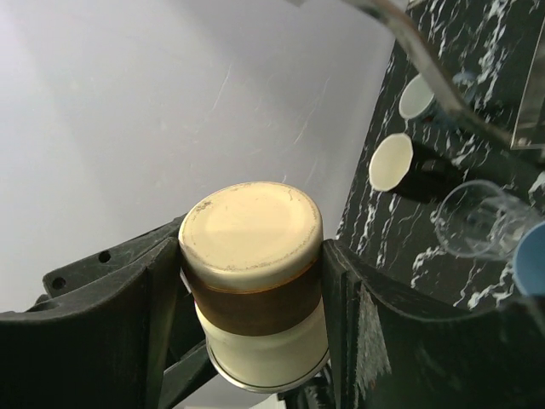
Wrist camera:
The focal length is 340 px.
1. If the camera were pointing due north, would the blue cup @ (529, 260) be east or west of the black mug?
East
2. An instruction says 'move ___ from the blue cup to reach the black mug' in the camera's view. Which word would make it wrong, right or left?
Right
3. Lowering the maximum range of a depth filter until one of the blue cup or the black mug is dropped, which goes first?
The black mug
